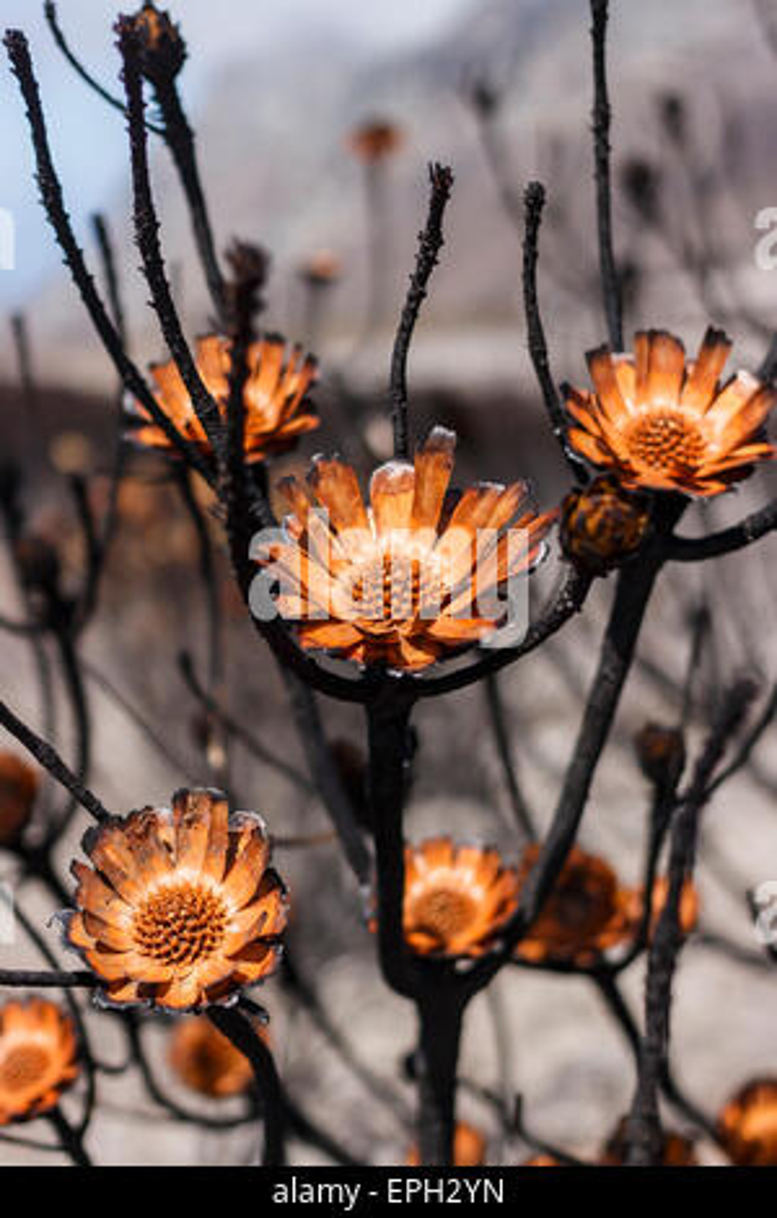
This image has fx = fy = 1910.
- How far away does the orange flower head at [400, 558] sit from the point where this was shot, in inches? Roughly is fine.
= 19
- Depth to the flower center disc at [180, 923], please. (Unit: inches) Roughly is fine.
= 19
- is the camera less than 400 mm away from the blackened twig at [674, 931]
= no
